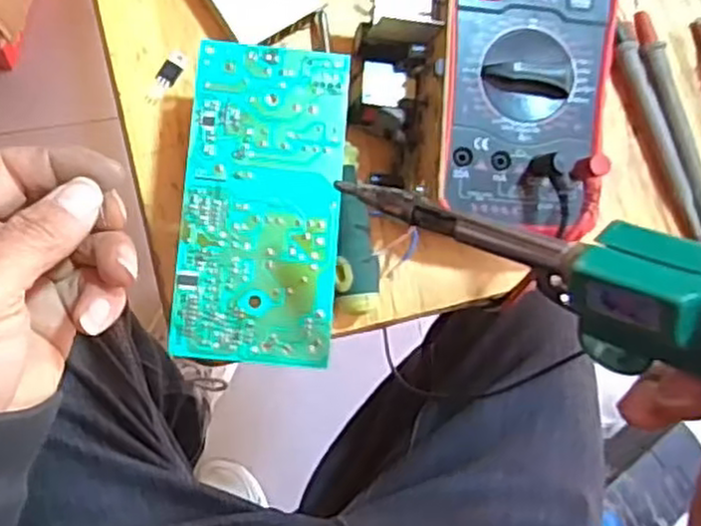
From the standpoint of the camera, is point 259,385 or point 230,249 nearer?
point 230,249

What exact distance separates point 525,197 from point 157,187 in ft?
0.593

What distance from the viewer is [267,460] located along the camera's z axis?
88.8 cm

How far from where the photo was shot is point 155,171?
365 mm

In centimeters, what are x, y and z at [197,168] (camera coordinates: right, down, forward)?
(-7.1, -4.3, 33.1)

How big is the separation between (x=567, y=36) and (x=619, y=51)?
65mm

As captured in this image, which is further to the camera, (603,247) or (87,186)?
(87,186)

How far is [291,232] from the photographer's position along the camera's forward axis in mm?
335

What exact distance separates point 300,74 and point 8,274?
16.9 centimetres

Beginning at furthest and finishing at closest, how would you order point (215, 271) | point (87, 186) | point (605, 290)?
1. point (215, 271)
2. point (87, 186)
3. point (605, 290)

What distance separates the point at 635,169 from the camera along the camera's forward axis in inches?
16.87

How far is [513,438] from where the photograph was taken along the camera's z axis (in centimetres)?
60.1

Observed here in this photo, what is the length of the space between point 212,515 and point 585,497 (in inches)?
11.45

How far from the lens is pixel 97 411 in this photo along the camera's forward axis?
420 mm

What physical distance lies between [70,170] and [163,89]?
0.351ft

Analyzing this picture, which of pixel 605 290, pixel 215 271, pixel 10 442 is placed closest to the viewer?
pixel 605 290

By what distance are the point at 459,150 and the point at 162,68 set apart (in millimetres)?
156

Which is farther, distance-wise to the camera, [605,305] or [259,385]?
[259,385]

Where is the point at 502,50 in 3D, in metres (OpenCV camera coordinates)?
(0.071, -0.103, 0.367)

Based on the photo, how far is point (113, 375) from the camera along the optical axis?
43.1cm

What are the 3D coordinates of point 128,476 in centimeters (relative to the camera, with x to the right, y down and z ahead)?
(-13.2, 12.6, 42.2)

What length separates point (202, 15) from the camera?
37.6cm

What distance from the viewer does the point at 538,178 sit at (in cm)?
36.8
